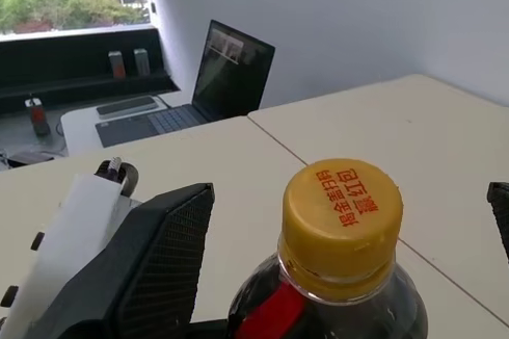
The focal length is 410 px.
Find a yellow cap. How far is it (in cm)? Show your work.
Position in the image: (341, 204)
Edge pixels: (333, 300), (347, 159)
Apparent span = √((347 − 333)² + (300 − 159)²) = 142 px
Real span ≈ 3.1 cm
Distance from the camera = focal length × real span ÷ apparent span = 410 × 3.1 ÷ 142 = 9.0 cm
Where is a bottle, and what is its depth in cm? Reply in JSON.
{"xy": [327, 322], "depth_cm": 9.3}
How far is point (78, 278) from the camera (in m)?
0.062
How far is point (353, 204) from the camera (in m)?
0.084
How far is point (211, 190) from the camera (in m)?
0.091
